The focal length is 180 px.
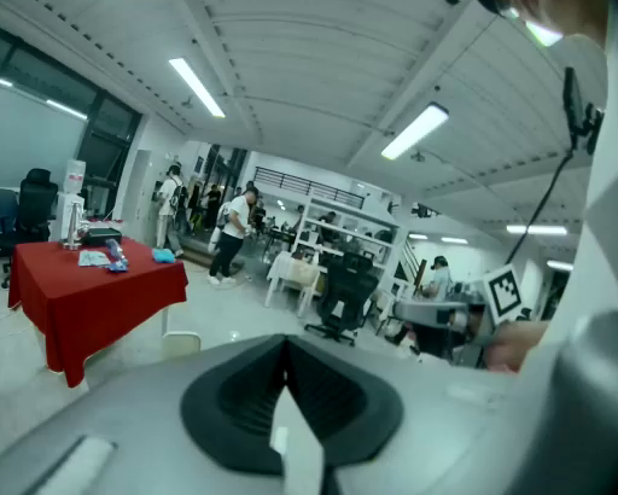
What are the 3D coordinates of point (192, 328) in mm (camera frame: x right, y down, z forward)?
(-1149, 835, 1506)

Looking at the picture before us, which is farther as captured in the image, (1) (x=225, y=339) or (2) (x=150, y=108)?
(2) (x=150, y=108)

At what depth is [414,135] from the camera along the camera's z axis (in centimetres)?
170.8

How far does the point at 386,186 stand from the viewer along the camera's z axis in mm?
3893

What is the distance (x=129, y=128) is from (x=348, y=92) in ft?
12.79

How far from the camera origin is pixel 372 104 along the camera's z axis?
1892 mm

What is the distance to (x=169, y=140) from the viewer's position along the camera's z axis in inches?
118.47

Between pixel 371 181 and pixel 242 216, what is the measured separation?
2.90m

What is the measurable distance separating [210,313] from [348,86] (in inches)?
123.27

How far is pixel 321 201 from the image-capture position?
3397 millimetres

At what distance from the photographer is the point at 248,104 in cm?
237.6

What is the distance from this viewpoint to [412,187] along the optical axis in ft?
12.79

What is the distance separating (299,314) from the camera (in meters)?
2.62

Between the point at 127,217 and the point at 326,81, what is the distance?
3.89 meters

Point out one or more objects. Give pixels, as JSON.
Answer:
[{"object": "red table", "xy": [93, 298]}]

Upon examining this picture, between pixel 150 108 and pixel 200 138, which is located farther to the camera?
pixel 200 138

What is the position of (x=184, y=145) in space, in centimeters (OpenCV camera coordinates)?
(-305.6, -260.6, 354.5)

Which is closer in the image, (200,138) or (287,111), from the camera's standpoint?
(287,111)
